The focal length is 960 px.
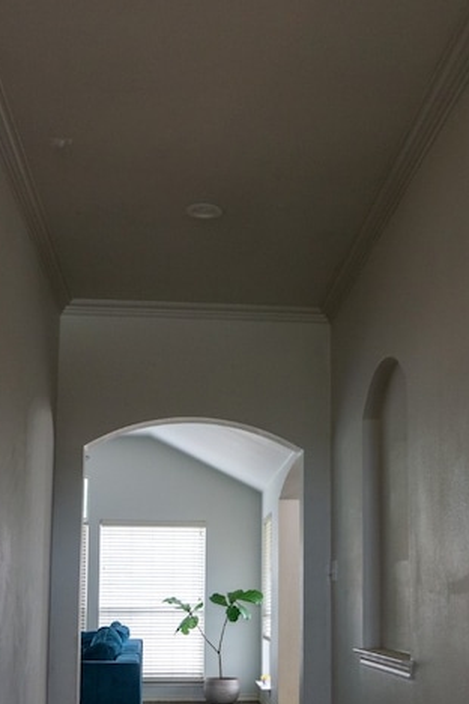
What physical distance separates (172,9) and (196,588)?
8.33m

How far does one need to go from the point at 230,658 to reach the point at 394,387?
658cm

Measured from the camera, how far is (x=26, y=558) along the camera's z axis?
4.62 m

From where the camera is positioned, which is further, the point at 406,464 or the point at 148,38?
the point at 406,464

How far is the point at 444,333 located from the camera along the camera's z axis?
349 cm

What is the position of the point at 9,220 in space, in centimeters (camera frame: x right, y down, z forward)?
(-95, -55, 424)

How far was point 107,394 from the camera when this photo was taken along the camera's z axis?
5.83 m

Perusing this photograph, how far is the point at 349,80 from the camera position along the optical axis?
3.50 m

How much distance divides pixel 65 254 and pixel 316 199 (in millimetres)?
1440

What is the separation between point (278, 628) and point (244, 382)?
3.77m

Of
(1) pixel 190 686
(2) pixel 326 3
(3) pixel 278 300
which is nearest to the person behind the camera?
(2) pixel 326 3

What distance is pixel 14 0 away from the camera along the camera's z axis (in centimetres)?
310

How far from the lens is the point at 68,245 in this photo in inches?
198

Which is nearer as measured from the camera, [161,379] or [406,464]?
[406,464]

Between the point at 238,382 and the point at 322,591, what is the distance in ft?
4.50

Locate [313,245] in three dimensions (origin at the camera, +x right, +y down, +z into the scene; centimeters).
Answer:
(40, -53, 499)

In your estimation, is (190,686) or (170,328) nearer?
(170,328)

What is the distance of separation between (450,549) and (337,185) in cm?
179

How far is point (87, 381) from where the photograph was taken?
583 centimetres

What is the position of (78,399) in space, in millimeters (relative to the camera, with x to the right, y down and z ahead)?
(-932, 292, 5800)

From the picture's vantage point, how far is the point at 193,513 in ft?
35.5

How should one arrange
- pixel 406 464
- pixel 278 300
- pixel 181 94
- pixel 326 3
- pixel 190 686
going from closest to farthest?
pixel 326 3 → pixel 181 94 → pixel 406 464 → pixel 278 300 → pixel 190 686

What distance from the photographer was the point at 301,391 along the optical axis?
5.90 metres
